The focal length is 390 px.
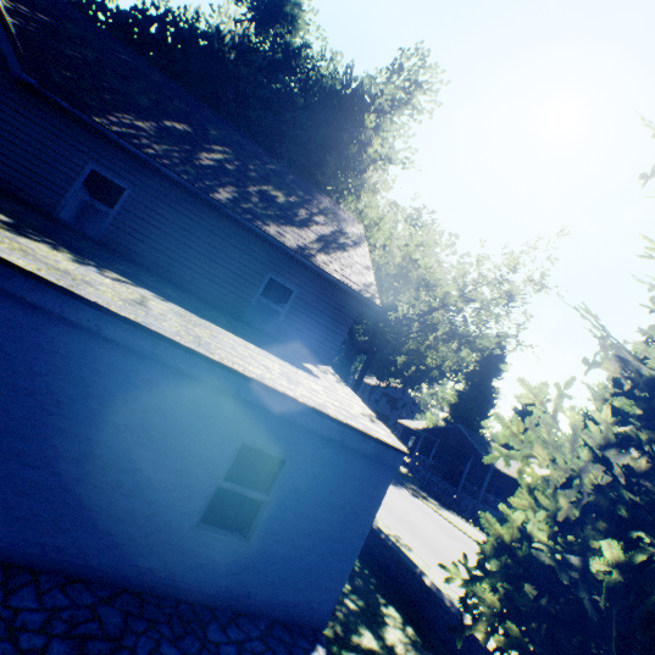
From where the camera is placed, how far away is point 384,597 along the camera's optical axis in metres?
9.62

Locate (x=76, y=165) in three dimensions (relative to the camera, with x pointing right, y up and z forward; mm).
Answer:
(-5980, 3881, 9583)

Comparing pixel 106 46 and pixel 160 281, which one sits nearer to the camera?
pixel 160 281

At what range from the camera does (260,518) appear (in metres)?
6.56

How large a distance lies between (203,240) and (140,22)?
72.9ft

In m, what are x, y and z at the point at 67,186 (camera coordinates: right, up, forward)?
(-6.15, 3.37, 9.55)

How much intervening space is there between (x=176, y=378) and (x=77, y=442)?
147 cm

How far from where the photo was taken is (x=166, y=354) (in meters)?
5.85

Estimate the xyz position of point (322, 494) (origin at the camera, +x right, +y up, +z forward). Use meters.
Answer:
(-0.07, -2.96, 6.98)

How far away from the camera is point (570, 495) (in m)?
5.21

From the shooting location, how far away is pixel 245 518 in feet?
22.3

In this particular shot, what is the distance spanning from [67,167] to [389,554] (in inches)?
509

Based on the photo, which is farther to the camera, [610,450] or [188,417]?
[188,417]

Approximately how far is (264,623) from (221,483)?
2.48 meters

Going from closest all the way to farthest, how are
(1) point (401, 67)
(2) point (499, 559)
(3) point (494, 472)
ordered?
(2) point (499, 559)
(1) point (401, 67)
(3) point (494, 472)

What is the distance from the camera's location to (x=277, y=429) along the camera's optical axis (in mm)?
6604

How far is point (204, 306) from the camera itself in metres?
9.66

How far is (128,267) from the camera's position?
888 cm

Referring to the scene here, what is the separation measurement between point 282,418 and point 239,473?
1.19m

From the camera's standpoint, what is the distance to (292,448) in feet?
22.0

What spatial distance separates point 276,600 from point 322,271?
8002 mm

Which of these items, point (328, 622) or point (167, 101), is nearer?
point (328, 622)

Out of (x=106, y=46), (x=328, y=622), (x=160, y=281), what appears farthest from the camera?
(x=106, y=46)
